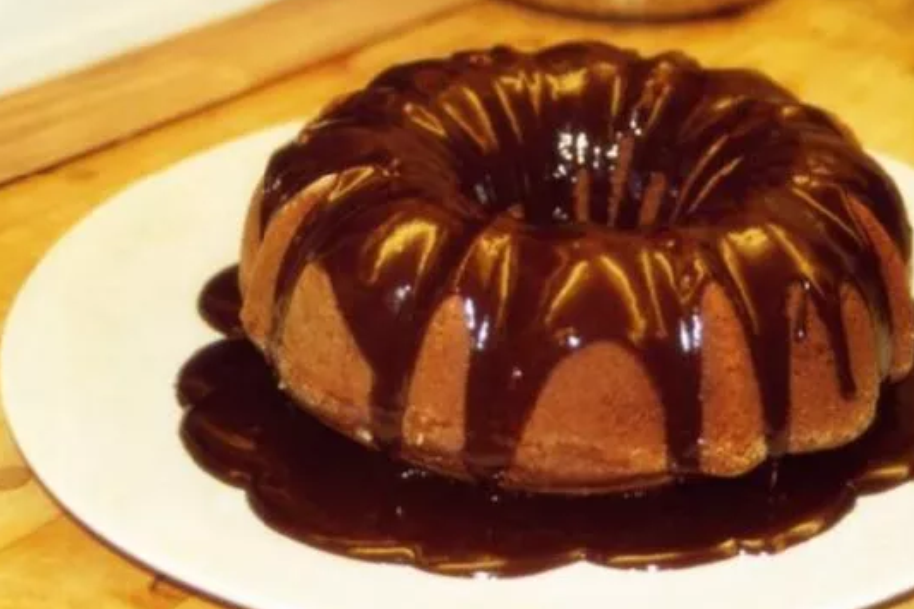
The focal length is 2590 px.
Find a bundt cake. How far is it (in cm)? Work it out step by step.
Location: (578, 270)
Edge pixels: (244, 254), (907, 285)
Apparent size = sqrt((907 - 244)^2 + (285 - 254)^2) = 664 px
True size ≈ 24.5 cm
Distance = focal length * true size / apparent size = 2590 * 24.5 / 664 = 95.6 cm
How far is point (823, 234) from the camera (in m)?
0.963
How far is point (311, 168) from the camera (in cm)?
99.9
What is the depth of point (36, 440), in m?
0.955
